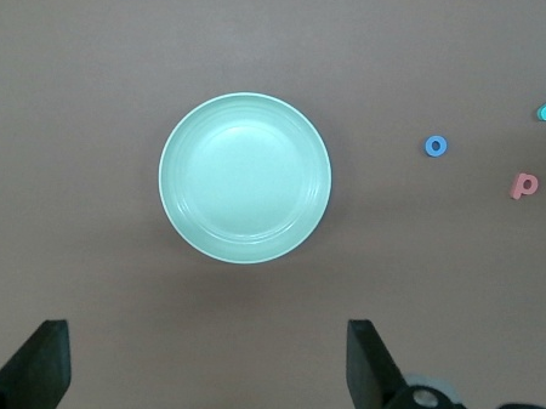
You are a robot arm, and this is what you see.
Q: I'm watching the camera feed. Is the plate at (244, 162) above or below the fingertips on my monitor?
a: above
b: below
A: a
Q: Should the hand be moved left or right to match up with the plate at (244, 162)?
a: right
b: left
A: a
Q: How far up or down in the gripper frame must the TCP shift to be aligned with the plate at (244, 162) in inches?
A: up by 0.6 inches
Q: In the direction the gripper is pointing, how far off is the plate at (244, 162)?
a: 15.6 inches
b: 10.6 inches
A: a
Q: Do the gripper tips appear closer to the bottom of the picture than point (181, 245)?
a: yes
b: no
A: a
